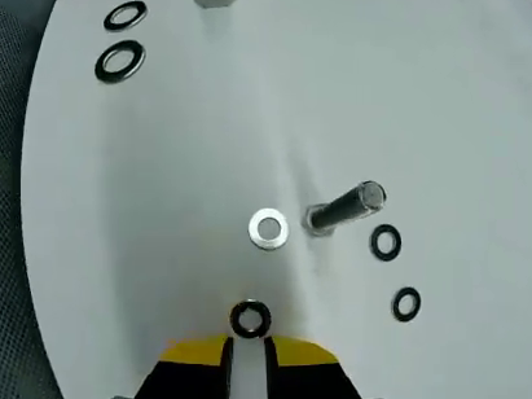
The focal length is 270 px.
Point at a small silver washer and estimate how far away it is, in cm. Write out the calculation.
Position in the image: (267, 213)
Endpoints: (268, 209), (268, 249)
Size in the image = 249 − 209 = 40 px
Actual size ≈ 1.9 cm
Depth = focal length × actual size ÷ size in the image = 270 × 1.9 ÷ 40 = 12.8 cm
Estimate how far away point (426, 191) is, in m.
0.134
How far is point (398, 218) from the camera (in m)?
0.132
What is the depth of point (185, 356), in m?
0.087
